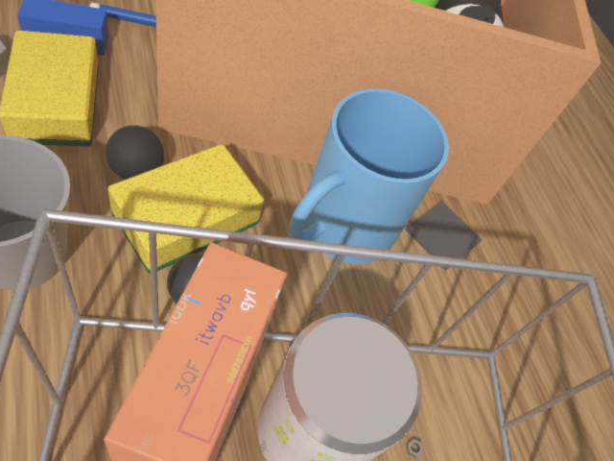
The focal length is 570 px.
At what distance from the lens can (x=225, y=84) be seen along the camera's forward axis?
1.447ft

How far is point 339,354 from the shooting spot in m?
0.30

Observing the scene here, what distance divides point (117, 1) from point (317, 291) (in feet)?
1.16

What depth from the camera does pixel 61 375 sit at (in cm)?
36.6

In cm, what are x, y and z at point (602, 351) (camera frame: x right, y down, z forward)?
(24.3, 9.9, 46.3)

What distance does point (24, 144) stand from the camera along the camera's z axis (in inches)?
14.47

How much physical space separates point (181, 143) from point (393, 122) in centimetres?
18.0

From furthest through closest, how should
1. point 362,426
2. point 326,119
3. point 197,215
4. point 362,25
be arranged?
point 326,119 > point 197,215 > point 362,25 > point 362,426

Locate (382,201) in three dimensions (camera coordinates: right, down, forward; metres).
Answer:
(0.051, -0.020, 0.387)

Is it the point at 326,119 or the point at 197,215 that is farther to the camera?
the point at 326,119

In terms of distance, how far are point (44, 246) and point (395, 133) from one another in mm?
258

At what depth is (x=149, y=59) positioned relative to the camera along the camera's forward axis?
1.750ft

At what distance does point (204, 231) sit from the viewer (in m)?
0.29

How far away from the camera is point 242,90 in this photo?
445mm

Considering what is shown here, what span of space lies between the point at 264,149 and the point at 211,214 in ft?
0.34

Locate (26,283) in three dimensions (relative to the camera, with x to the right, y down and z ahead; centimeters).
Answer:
(-12.4, 2.4, 26.1)

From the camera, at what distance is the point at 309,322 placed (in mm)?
382

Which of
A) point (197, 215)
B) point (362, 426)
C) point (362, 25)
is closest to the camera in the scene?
point (362, 426)

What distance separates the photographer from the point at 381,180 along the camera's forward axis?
1.212ft

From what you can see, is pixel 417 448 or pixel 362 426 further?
pixel 417 448

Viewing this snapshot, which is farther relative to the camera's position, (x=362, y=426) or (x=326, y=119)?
(x=326, y=119)

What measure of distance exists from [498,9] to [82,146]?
354 millimetres

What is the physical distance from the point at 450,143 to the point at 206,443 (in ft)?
1.09
